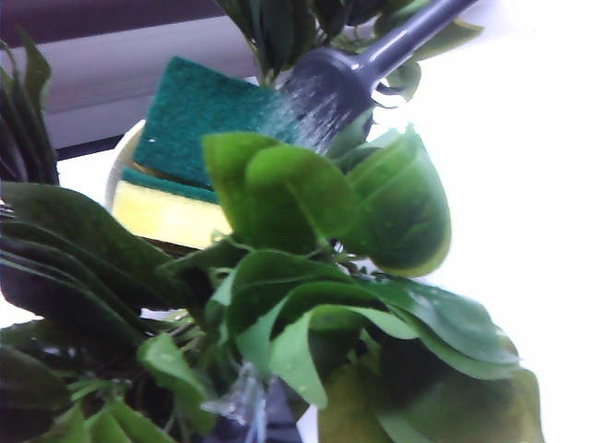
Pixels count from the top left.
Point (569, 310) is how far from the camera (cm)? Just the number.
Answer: 38
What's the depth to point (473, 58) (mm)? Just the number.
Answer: 536
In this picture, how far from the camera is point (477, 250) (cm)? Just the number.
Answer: 40
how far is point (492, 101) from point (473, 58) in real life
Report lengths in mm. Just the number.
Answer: 72
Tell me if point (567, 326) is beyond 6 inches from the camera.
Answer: Yes
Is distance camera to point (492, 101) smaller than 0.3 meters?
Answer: No
